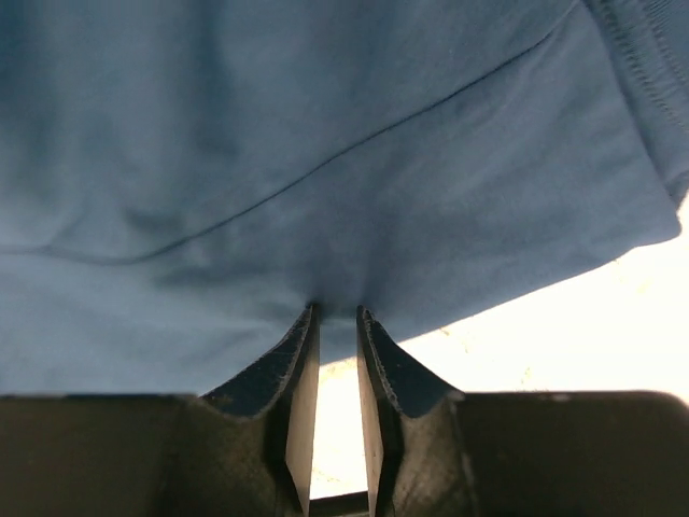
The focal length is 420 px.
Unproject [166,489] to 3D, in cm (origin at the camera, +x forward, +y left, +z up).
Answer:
(2.9, 1.2, -1.6)

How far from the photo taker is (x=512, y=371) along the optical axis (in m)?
0.224

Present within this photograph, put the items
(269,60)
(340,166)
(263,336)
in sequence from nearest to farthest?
(269,60) → (340,166) → (263,336)

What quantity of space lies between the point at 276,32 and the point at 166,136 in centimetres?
4.5

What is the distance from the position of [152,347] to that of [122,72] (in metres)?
0.120

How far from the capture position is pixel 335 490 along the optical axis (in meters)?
0.317

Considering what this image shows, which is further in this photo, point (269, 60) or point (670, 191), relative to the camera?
point (670, 191)

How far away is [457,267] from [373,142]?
2.35 inches

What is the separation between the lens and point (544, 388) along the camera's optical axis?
9.30 inches

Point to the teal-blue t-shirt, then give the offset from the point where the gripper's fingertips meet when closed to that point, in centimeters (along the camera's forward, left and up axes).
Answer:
(269, 139), offset (-1.7, 2.1, 5.8)

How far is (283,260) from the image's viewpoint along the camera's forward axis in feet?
0.518

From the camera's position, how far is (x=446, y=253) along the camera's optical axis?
15.8 centimetres

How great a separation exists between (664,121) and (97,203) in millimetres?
189

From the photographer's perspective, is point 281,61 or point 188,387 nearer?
point 281,61

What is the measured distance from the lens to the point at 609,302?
193mm

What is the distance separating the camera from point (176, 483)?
3.0 cm

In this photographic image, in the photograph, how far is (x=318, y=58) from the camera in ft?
0.386

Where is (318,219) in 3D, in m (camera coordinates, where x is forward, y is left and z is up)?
(0.149, 0.009, 0.014)
